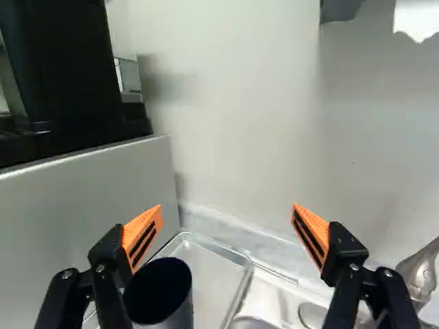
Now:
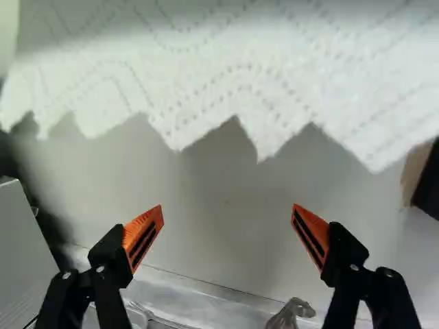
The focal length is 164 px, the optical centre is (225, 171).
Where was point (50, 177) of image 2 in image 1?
[177, 139]
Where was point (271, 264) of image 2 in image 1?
[385, 226]
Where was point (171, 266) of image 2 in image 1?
[272, 222]
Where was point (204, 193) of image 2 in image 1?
[329, 153]
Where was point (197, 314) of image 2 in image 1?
[295, 265]
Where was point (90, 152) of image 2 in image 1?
[222, 116]
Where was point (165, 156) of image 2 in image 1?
[297, 118]
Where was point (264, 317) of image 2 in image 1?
hidden
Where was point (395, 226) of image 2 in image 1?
out of view
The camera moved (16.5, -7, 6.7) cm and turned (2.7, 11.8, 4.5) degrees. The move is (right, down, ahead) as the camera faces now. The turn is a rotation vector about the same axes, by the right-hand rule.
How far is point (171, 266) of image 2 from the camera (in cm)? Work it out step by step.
Same point in image 1: (272, 222)
Lens distortion: small
Without the rotation = (272, 222) rotated by (-2.7, -11.8, -4.5) degrees = (241, 226)
Shift in x = 241 − 171 = 70 px
Pixels from centre = 241 − 225 = 16 px
Depth = (focal length × move right − pixels from centre × move ahead) / shift = (164 × 16.5 − 16 × 6.7) / 70 = (2706 − 107.2) / 70 = 2598.8 / 70 = 37.1 cm
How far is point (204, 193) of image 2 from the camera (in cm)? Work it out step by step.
Same point in image 1: (329, 153)
Lens distortion: small
Without the rotation = (329, 153) rotated by (-2.7, -11.8, -4.5) degrees = (285, 156)
Shift in x = 285 − 204 = 81 px
Pixels from centre = 285 − 225 = 60 px
Depth = (focal length × move right − pixels from centre × move ahead) / shift = (164 × 16.5 − 60 × 6.7) / 81 = (2706 − 402) / 81 = 2304 / 81 = 28.4 cm
